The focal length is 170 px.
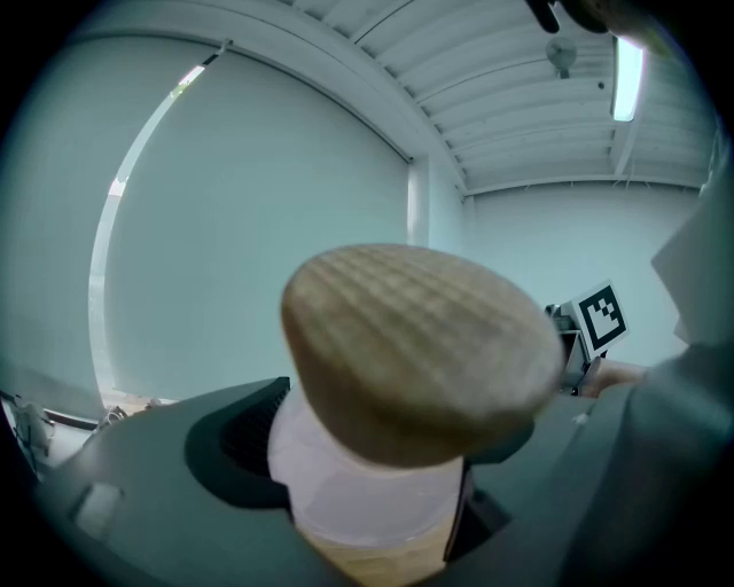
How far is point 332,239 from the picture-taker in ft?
3.02

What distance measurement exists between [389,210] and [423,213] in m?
0.30

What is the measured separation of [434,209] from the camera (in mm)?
1331

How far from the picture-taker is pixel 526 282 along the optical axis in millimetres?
1526

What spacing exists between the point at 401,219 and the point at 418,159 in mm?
699

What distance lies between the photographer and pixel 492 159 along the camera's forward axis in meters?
1.43

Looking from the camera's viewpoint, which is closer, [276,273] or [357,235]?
[276,273]

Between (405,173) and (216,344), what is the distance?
5.910 feet

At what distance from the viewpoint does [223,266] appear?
0.58 metres

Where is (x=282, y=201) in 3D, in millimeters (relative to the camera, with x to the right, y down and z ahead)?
(-405, -436, 727)

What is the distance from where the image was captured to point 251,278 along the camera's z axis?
2.178 feet

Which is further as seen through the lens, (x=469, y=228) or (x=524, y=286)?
(x=469, y=228)

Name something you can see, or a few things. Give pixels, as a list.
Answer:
- rounded wooden lid [419,350]

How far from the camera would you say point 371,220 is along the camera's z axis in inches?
43.64

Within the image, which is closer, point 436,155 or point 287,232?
point 287,232

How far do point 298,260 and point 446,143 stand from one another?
1.94 meters

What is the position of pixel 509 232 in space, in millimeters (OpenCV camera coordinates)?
(1706, -716, 1667)

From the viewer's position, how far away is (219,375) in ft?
1.85
